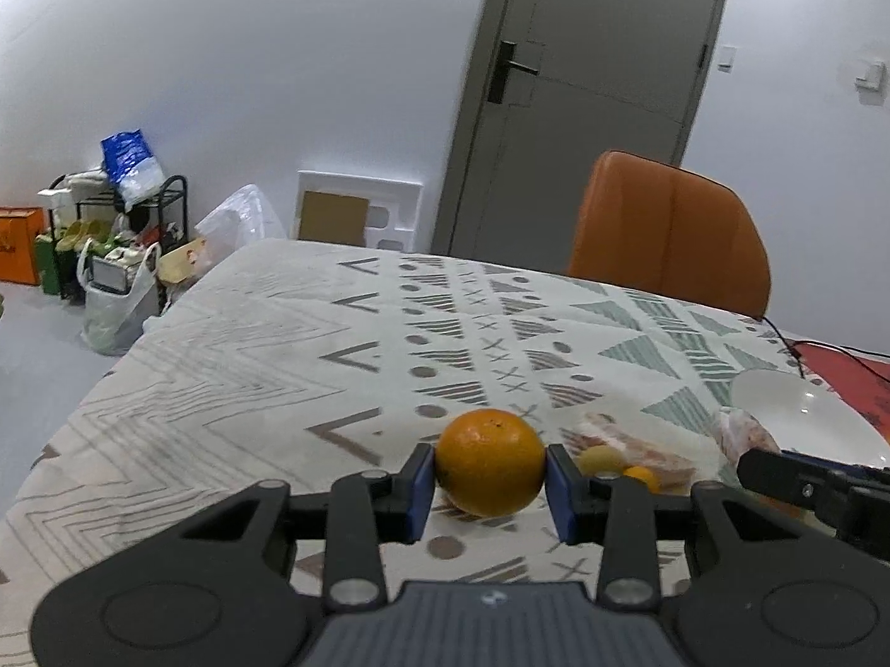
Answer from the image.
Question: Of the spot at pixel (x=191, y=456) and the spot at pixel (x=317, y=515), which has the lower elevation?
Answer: spot at pixel (x=191, y=456)

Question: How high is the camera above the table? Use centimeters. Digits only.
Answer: 19

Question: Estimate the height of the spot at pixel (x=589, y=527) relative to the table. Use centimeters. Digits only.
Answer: 11

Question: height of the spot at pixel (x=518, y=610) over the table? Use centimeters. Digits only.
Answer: 14

